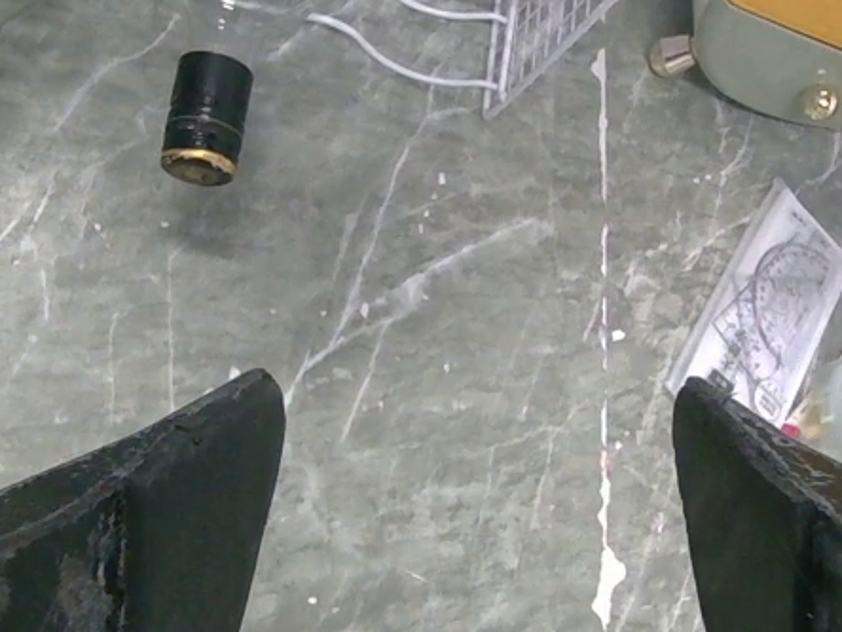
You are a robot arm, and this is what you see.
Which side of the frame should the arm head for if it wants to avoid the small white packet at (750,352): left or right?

Left

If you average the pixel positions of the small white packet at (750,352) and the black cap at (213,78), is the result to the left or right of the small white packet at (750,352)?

Left

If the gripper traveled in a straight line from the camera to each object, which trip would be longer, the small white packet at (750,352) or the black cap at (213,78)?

The small white packet

